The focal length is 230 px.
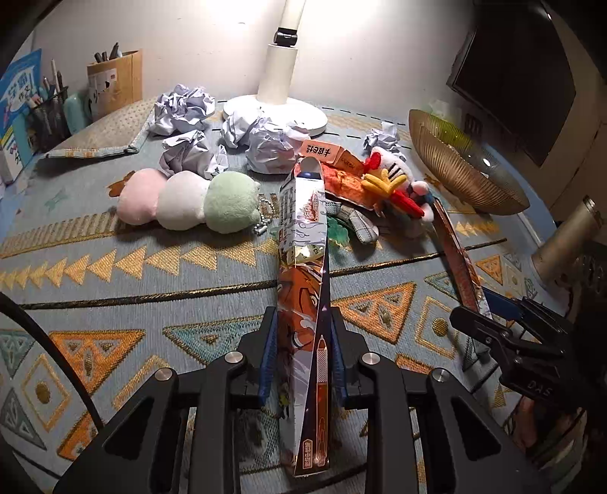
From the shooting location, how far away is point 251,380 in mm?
68

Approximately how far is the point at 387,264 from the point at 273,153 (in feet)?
0.45

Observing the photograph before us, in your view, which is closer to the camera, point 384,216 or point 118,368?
point 118,368

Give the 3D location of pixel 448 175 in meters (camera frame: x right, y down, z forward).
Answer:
(0.200, -0.107, 0.258)

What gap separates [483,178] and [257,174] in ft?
0.87

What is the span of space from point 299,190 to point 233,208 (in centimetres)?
4.7

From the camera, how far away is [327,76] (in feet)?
1.16

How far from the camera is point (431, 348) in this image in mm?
146

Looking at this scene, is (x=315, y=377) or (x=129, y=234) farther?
(x=129, y=234)

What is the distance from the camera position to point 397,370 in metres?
0.07

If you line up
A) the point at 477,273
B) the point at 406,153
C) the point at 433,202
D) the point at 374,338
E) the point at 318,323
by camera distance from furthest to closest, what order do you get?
1. the point at 406,153
2. the point at 477,273
3. the point at 433,202
4. the point at 374,338
5. the point at 318,323

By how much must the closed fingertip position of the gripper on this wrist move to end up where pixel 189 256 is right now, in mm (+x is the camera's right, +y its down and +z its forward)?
(-76, -34, 18)

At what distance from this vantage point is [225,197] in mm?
146

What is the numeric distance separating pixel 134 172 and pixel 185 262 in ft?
0.45

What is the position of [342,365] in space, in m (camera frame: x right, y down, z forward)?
(0.015, 0.039, 0.076)

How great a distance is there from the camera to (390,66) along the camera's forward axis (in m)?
0.35

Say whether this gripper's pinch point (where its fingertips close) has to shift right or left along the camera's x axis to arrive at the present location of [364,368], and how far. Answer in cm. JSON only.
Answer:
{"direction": "right", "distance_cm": 2.2}

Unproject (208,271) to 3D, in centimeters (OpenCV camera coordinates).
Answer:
(-6.0, 1.1, 14.5)

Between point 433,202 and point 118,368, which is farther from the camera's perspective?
point 433,202

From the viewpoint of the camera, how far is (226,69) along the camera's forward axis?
0.29m

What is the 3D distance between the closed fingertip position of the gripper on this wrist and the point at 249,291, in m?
0.04

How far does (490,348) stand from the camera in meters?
0.11

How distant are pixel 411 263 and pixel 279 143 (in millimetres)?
158

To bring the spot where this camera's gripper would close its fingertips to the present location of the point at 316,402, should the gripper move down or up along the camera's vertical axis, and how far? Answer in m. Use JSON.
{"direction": "down", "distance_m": 0.026}

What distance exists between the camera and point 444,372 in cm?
6.4

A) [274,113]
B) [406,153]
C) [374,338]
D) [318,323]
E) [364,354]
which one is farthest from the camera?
[406,153]

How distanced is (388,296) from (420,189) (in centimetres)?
9.6
